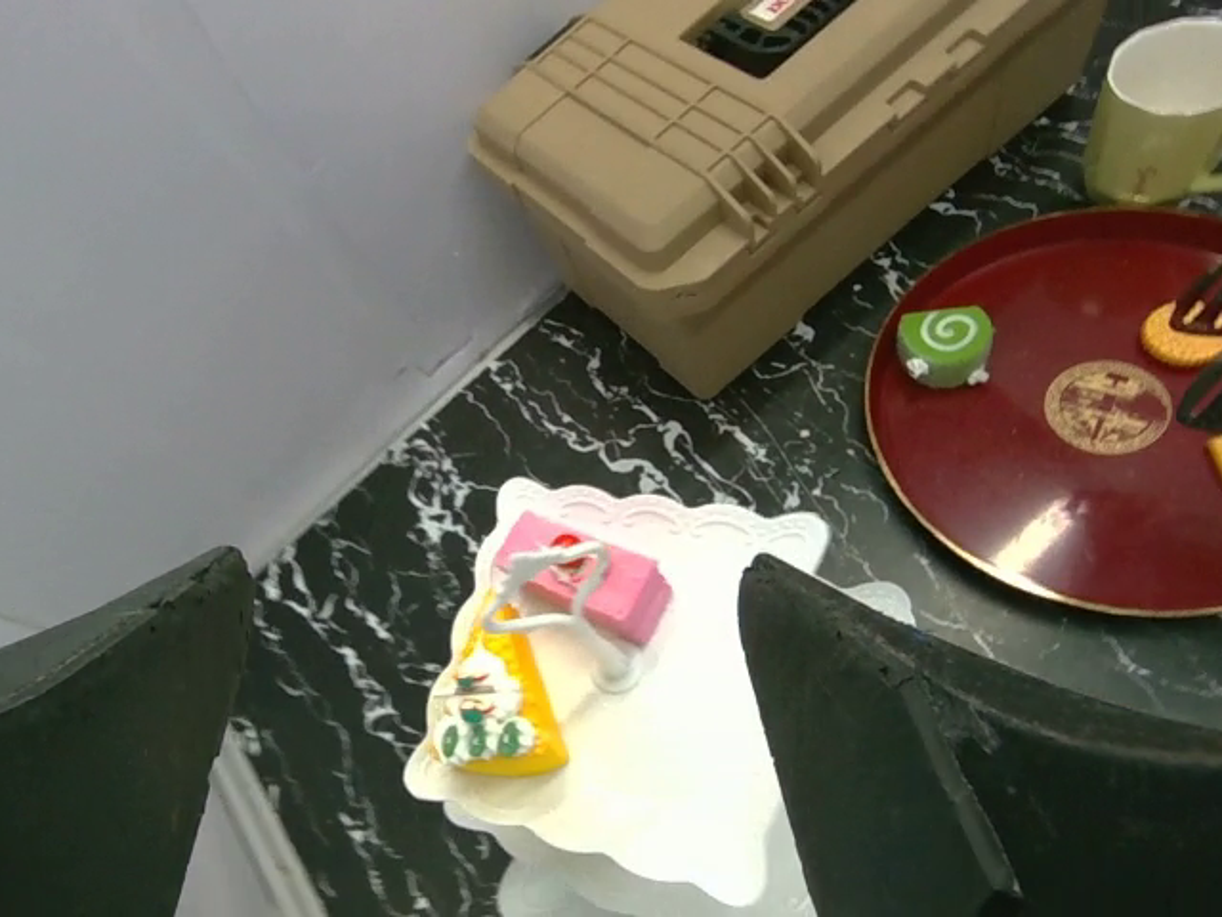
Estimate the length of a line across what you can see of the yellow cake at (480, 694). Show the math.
Actual size ≈ 4.5 cm
Endpoints: (430, 712), (539, 675)
Size in pixels = √((539 - 430)² + (712 - 675)²) = 115 px
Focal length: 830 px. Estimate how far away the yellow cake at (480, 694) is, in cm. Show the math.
Distance = focal length × actual size / size in pixels = 830 × 4.5 / 115 = 32.5 cm
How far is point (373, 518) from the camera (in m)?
0.734
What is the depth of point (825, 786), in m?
0.109
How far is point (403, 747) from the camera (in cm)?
63.0
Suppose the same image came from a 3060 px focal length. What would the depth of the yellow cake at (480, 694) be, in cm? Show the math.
Distance = focal length × actual size / size in pixels = 3060 × 4.5 / 115 = 119.7 cm
